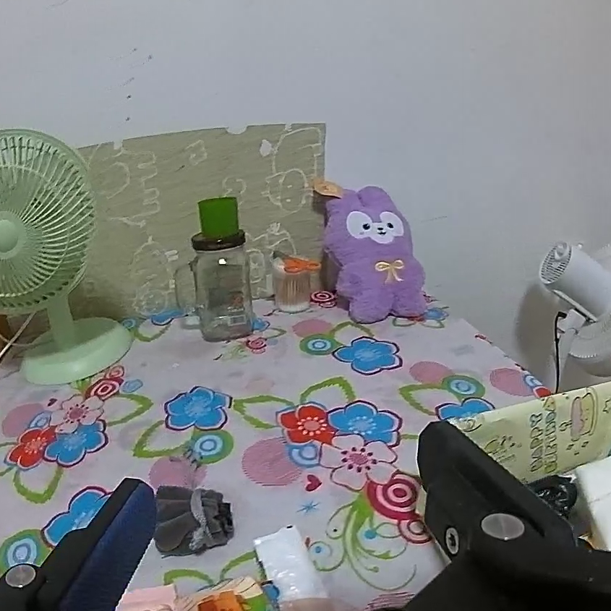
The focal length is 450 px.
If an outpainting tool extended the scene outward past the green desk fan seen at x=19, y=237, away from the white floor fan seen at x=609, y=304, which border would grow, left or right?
Left.
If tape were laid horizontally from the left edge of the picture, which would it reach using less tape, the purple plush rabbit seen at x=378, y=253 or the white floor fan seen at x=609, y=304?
The purple plush rabbit.
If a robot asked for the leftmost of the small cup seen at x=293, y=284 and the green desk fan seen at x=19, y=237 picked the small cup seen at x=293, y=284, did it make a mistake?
Yes.
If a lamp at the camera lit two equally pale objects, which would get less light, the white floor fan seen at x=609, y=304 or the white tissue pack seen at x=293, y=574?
The white floor fan.
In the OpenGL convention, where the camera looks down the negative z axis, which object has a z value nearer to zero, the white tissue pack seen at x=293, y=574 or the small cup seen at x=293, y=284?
The white tissue pack.
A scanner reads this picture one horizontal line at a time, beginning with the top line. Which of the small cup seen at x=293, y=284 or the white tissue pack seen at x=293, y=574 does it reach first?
The small cup.
